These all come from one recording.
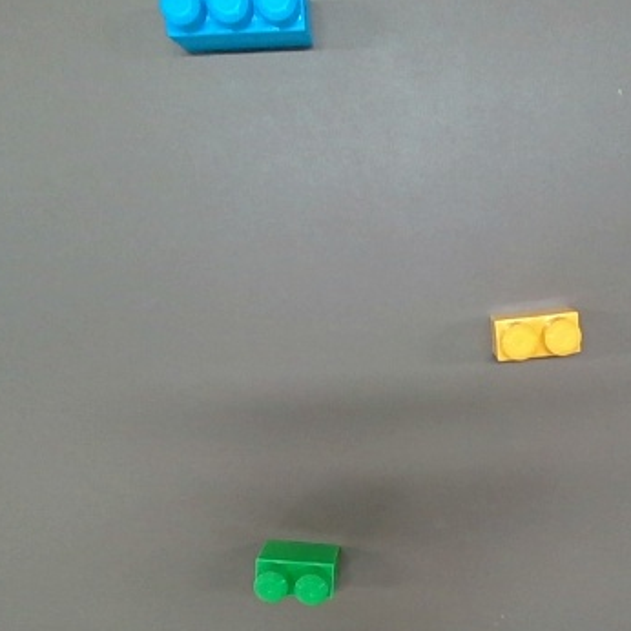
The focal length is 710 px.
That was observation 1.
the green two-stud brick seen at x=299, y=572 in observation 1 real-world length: 6.6 cm.
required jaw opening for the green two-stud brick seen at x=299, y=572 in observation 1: 4.7 cm.
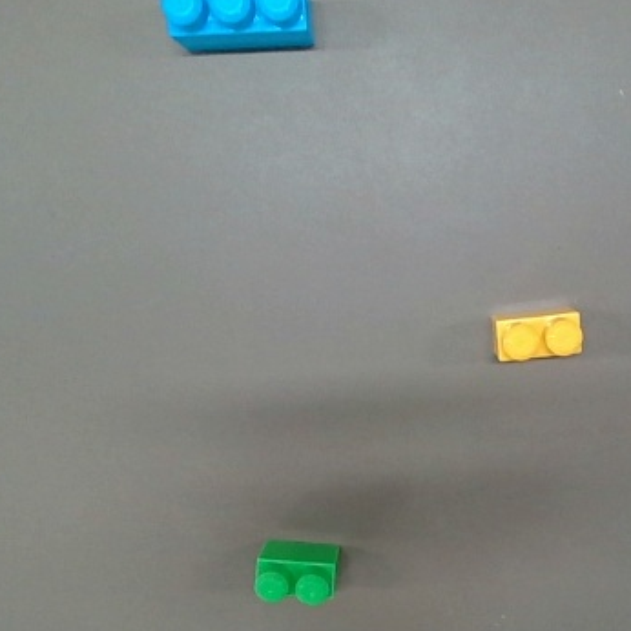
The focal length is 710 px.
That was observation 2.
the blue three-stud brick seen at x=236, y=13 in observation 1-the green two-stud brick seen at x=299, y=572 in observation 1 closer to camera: The blue three-stud brick.
